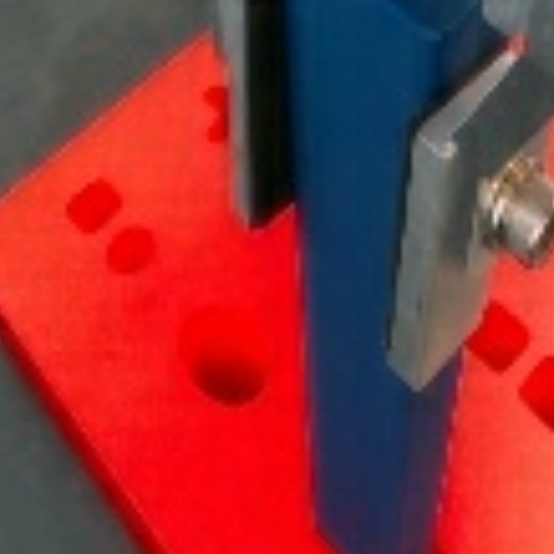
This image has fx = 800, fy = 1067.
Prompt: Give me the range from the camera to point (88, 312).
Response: 11.4 inches

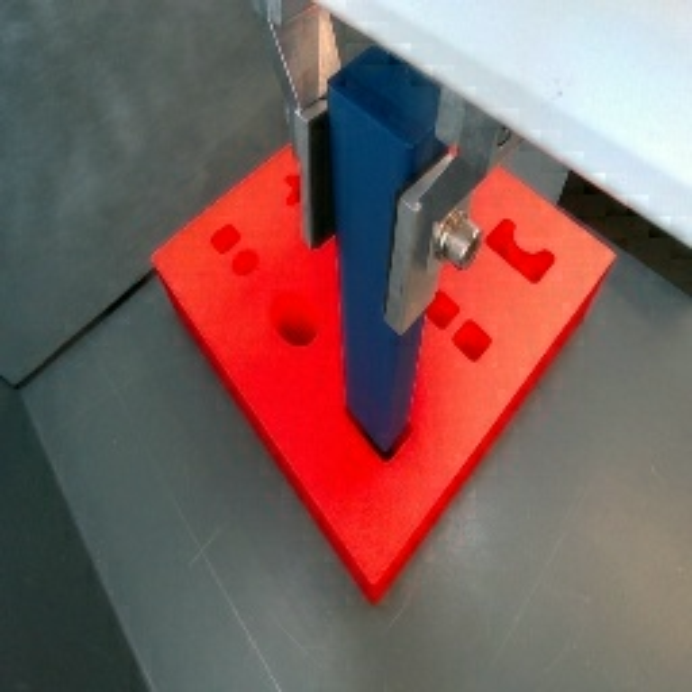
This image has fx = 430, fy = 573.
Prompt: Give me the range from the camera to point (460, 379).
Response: 9.7 inches

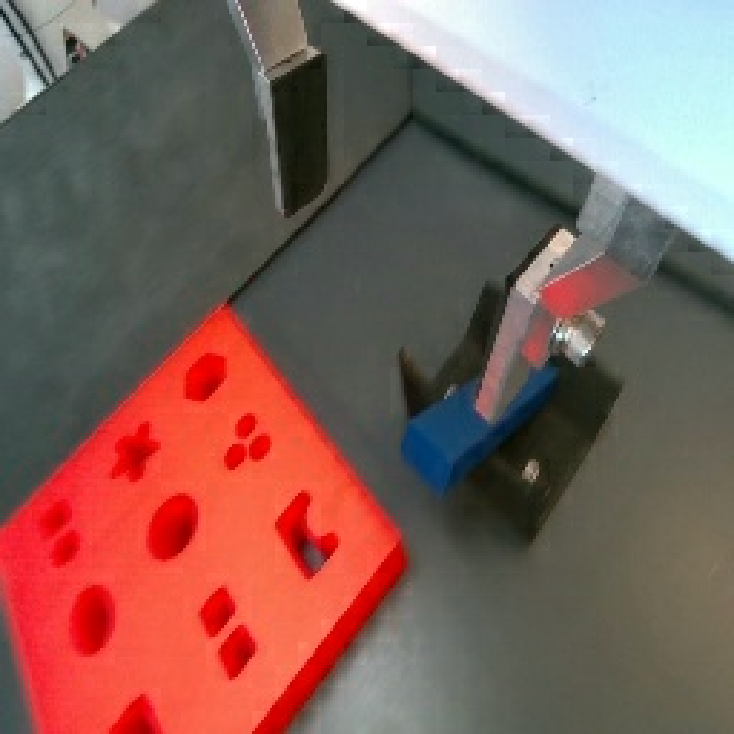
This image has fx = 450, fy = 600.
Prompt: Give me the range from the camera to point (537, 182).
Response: 17.5 inches

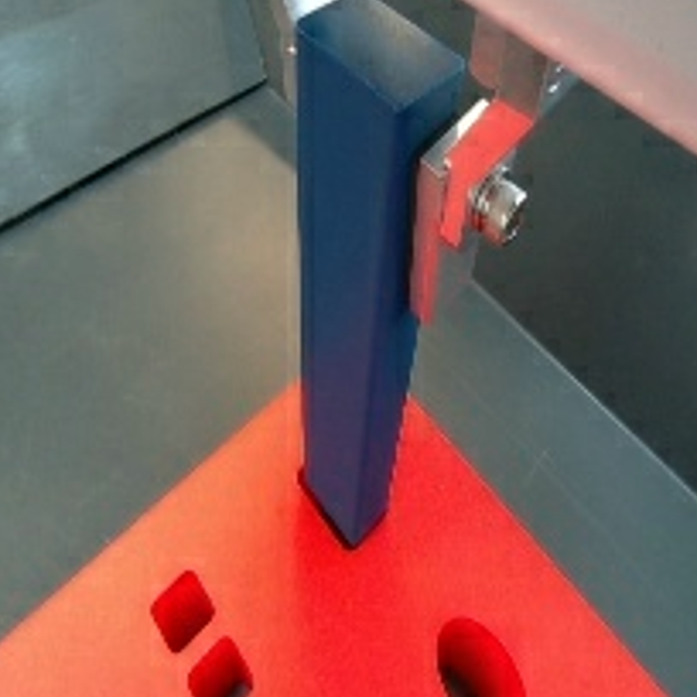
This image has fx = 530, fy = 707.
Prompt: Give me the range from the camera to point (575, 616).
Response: 8.1 inches

